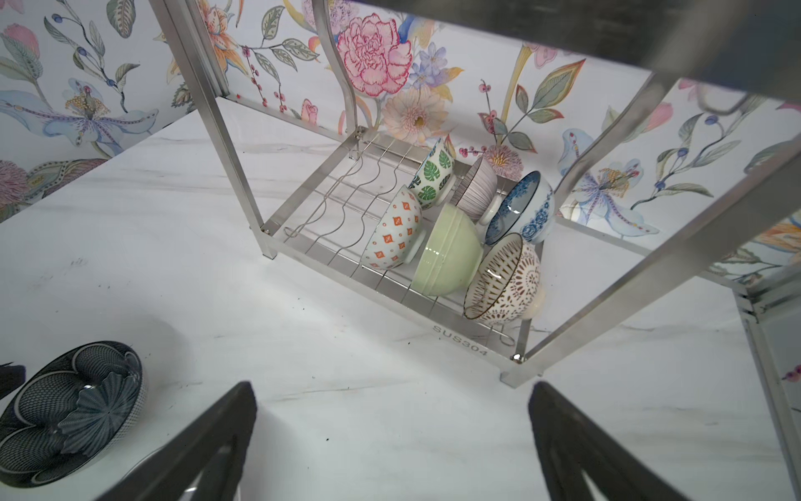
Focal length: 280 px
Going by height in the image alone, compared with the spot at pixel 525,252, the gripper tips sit lower.
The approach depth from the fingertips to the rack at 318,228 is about 14.7 inches.
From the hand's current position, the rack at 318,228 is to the left.
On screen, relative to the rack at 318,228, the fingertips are lower.
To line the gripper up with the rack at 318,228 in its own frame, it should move 4.6 inches left and 4.5 inches down.
